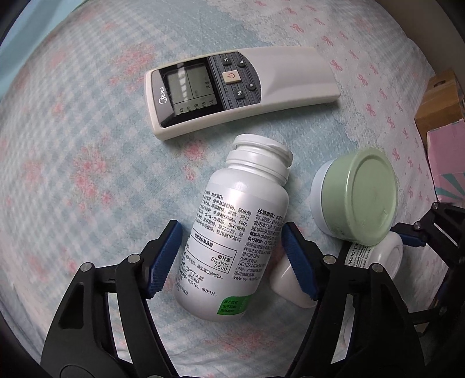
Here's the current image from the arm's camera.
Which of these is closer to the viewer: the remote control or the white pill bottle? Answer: the white pill bottle
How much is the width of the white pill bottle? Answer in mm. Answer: 46mm
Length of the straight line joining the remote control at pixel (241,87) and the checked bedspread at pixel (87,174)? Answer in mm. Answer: 137mm
